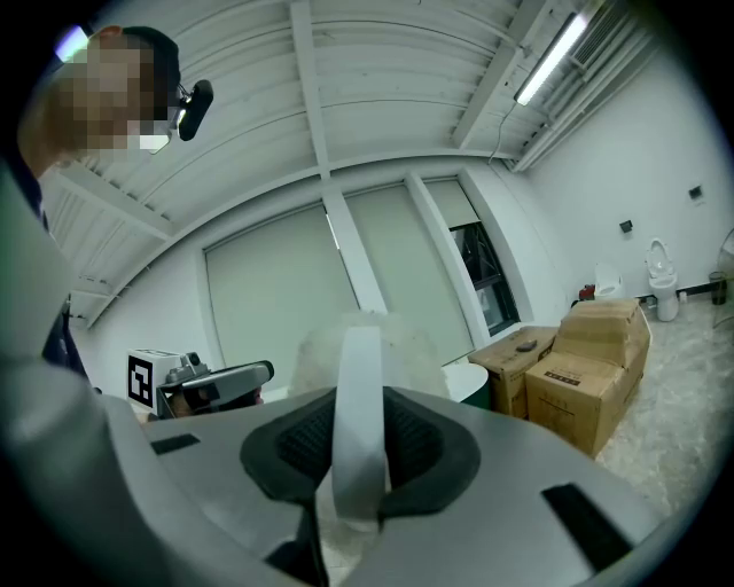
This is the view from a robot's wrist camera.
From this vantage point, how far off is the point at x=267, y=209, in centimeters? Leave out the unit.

153.2

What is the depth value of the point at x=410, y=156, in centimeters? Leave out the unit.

159.1

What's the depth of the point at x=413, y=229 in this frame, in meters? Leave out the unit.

1.770

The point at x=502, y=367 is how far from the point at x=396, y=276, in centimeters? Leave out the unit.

117.2

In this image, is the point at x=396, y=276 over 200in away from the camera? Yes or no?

No.

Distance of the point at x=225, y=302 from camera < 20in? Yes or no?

No.

